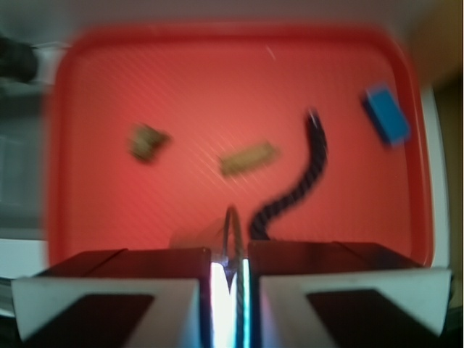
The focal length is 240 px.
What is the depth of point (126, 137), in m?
0.26
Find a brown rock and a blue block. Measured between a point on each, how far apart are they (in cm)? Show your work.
Brown rock: at (146, 141), depth ≈ 24.3 cm
Blue block: at (386, 117), depth ≈ 25.6 cm
Offset across the image ≈ 26.2 cm
Depth offset = 25.6 − 24.3 = 1.3 cm
Total distance = √(offset across the image² + depth offset²) = √(26.2² + 1.3²) = 26.2 cm
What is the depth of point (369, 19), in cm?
25.1
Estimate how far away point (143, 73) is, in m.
0.26
